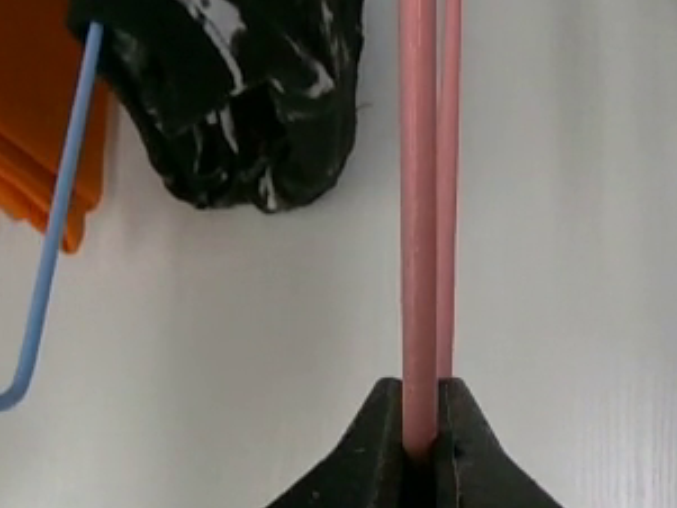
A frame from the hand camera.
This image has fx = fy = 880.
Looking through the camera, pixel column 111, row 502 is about 54.5 cm away.
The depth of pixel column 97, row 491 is 54.8 cm.
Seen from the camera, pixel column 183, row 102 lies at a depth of 28.6 cm.
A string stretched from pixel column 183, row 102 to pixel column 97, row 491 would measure 33.7 cm.
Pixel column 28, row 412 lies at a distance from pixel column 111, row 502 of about 7.7 cm.
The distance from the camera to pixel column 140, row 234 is 57.5 cm.
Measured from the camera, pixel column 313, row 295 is 54.8 cm away.
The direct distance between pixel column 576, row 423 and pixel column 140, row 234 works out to 29.5 cm.
